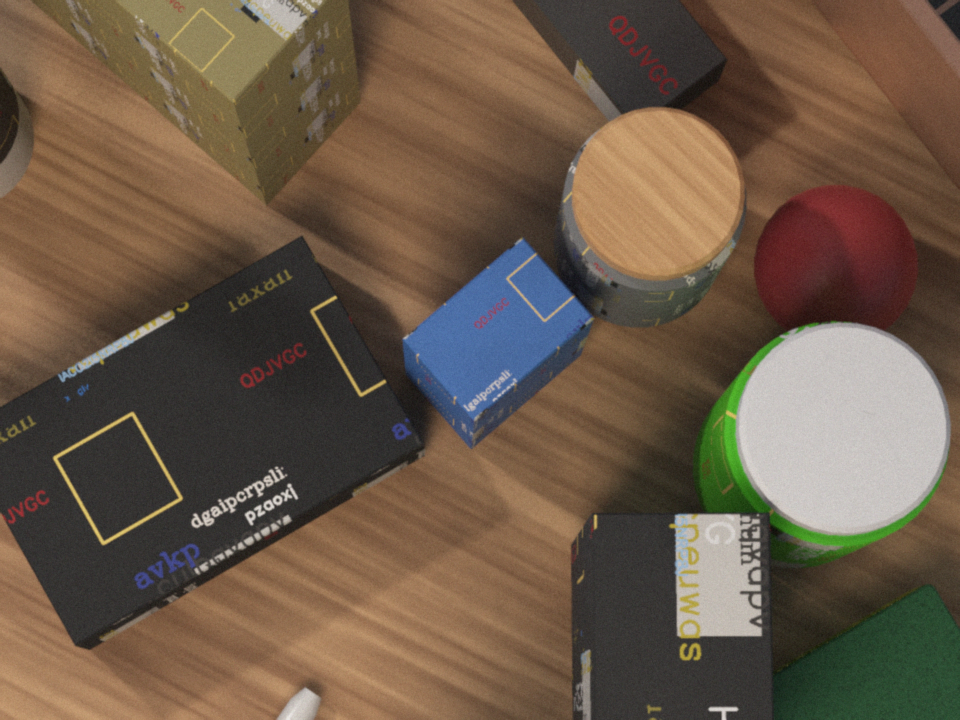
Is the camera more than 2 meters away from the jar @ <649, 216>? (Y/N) N
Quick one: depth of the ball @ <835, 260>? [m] Somewhere near 1.034 meters.
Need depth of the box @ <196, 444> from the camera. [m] It's roughly 1.041 meters from the lens.
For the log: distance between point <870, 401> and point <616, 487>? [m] About 0.170 meters, straight-line.
